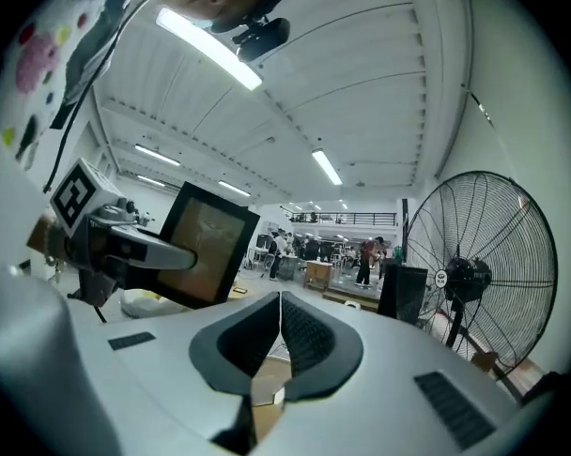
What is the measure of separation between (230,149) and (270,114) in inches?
51.24

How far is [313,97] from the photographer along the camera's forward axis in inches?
53.84

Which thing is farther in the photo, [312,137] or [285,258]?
[285,258]

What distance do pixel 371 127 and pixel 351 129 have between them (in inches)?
11.57

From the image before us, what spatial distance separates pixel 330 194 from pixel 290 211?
158.8 centimetres

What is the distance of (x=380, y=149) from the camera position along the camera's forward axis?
2.019m

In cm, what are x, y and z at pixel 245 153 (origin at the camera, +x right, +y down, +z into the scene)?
(-83.7, -157.6, 273.3)

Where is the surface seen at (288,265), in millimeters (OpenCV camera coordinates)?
(108, 1204, 4542)

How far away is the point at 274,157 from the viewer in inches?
110.04

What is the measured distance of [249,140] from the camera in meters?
2.310

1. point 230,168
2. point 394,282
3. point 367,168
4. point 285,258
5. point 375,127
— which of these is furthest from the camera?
point 285,258

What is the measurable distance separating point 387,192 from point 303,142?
262.5 cm

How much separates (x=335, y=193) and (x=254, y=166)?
7.995ft

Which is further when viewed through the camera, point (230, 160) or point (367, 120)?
point (230, 160)

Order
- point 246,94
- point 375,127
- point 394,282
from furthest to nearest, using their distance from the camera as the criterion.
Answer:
point 375,127 → point 246,94 → point 394,282

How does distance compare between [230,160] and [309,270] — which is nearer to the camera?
[230,160]

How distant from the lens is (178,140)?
221.8cm

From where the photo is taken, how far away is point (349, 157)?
2.436m

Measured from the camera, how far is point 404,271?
1.082 m

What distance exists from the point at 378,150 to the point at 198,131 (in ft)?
10.654

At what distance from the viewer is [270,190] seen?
14.811ft

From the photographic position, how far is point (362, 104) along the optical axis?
4.330 ft

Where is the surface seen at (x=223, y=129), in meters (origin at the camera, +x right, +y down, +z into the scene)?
(-1.057, -1.698, 2.048)
